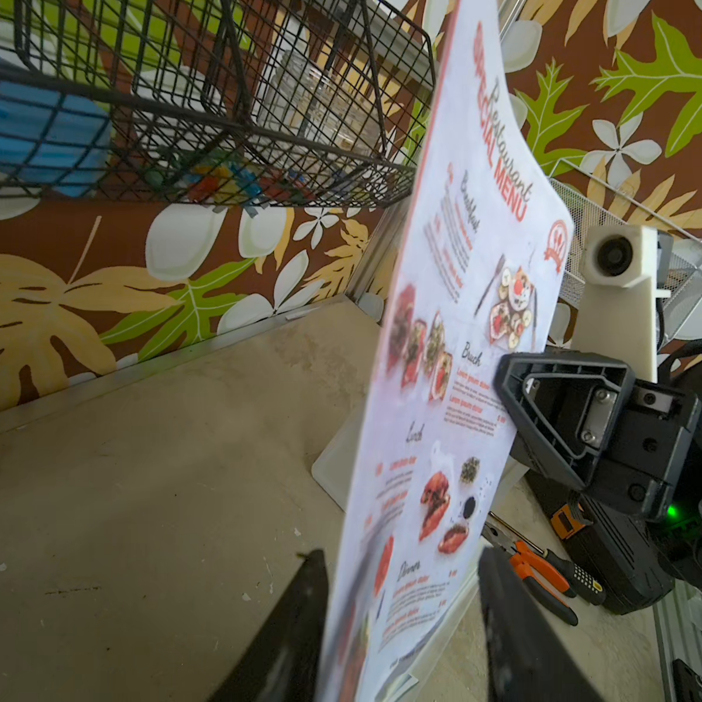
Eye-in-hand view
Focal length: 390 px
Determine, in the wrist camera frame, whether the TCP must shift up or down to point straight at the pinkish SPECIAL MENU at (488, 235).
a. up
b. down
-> a
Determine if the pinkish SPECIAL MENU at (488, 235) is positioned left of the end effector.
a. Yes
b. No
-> b
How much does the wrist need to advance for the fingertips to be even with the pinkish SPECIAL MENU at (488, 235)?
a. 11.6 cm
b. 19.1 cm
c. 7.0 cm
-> c
